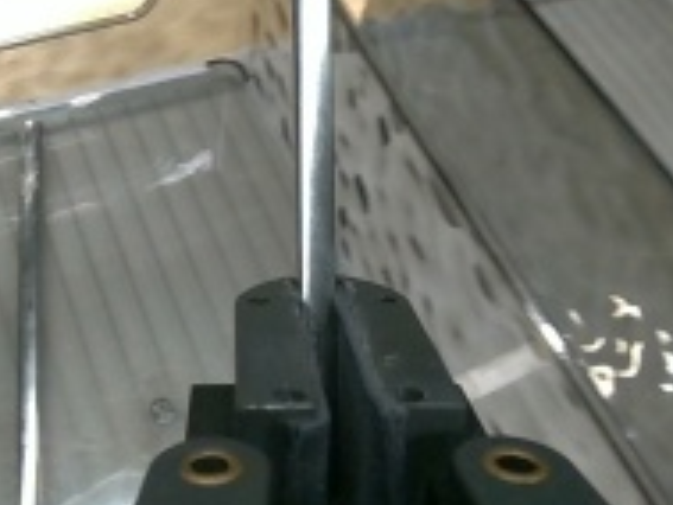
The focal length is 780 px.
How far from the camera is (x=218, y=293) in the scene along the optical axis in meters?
0.24

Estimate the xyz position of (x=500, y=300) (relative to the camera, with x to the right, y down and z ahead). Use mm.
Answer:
(37, 11, 185)

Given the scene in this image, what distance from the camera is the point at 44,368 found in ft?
0.72

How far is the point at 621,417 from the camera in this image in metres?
0.24

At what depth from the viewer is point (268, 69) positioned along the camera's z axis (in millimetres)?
277

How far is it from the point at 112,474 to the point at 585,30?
27.1 centimetres

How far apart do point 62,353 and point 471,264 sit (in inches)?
4.83

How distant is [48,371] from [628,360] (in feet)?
0.56

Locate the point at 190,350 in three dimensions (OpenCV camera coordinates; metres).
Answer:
(-0.045, 0.030, 0.233)

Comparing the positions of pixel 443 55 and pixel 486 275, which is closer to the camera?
pixel 486 275

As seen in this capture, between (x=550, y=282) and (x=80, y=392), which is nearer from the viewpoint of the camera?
(x=80, y=392)

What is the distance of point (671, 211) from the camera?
0.670ft

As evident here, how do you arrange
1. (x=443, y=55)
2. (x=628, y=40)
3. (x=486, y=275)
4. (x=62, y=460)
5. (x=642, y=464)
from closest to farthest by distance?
(x=486, y=275) < (x=62, y=460) < (x=642, y=464) < (x=443, y=55) < (x=628, y=40)

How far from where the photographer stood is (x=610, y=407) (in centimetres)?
24.6

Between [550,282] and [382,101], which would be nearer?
[382,101]

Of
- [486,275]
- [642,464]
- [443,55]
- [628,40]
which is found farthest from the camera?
[628,40]

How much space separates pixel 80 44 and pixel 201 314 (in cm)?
10.6

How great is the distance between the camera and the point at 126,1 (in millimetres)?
258

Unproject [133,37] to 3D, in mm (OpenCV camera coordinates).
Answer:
(-73, -76, 272)

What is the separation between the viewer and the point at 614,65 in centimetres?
34.1

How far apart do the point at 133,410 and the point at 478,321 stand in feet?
0.33

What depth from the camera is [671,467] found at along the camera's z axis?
230mm

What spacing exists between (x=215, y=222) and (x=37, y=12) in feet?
0.29
